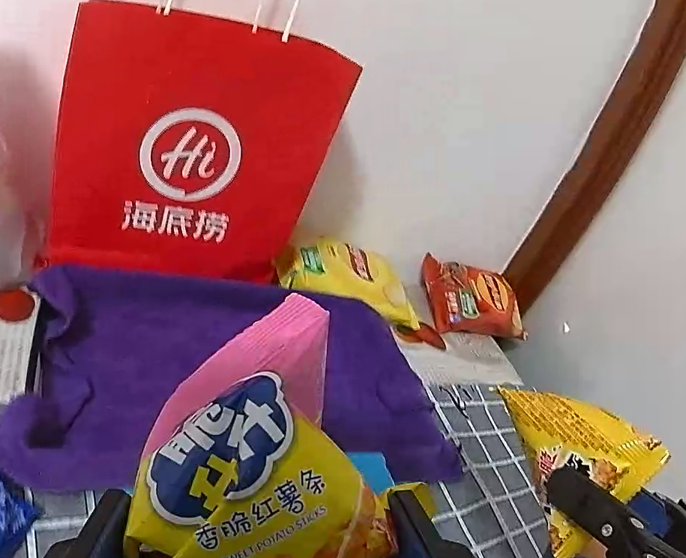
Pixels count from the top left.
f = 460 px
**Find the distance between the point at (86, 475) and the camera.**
227 mm

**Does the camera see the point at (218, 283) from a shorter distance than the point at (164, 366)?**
no

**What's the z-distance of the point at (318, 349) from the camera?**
127 mm

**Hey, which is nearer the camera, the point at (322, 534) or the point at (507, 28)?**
the point at (322, 534)

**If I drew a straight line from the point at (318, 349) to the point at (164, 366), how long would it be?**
277 mm

